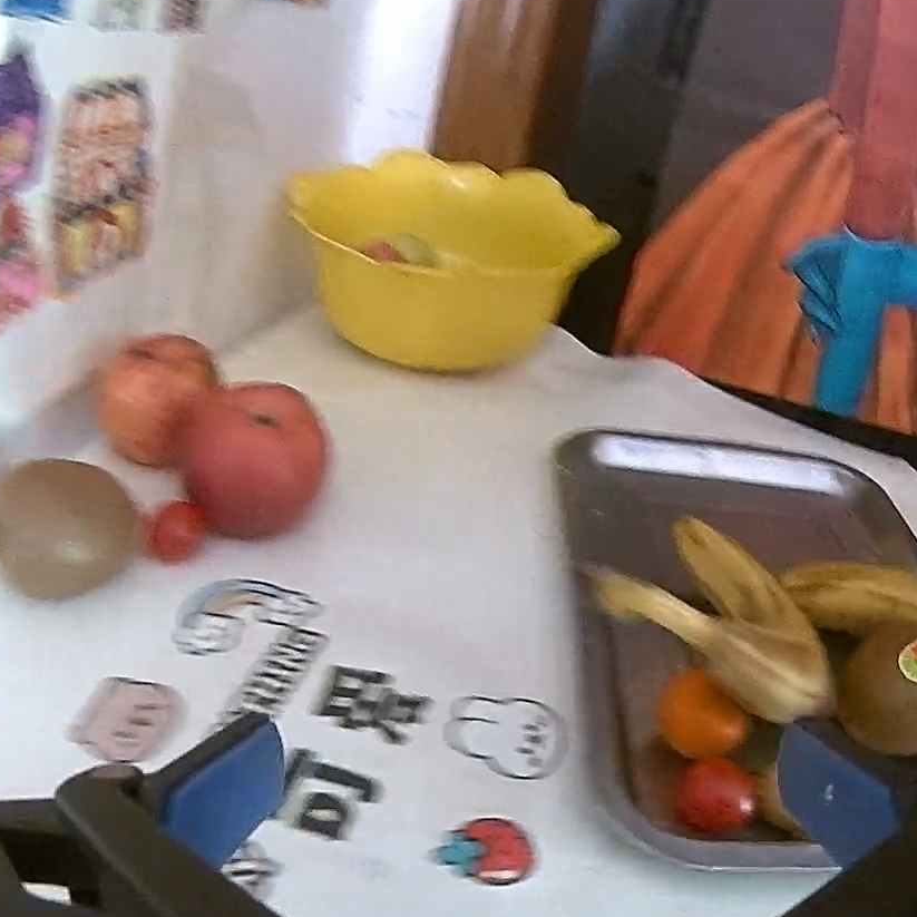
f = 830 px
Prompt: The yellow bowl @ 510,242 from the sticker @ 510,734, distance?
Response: ~43.0 cm

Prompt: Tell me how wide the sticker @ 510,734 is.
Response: ~4.4 cm

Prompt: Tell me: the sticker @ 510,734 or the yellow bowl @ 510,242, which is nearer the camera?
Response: the sticker

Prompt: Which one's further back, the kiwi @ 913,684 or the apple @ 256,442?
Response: the apple

